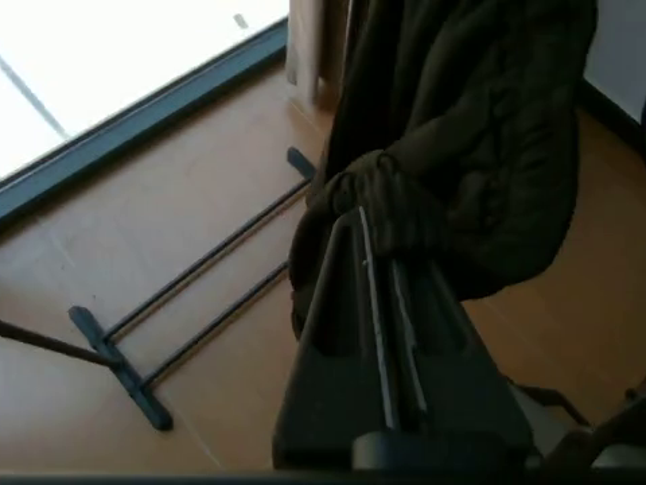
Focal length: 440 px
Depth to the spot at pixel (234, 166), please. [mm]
approximately 1515 mm
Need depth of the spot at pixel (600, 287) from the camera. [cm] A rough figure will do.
approximately 135 cm
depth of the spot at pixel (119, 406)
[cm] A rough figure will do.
approximately 122 cm
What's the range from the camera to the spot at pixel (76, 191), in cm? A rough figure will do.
approximately 146 cm
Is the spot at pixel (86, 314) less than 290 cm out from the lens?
yes
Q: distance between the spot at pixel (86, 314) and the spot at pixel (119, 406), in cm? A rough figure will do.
approximately 28 cm
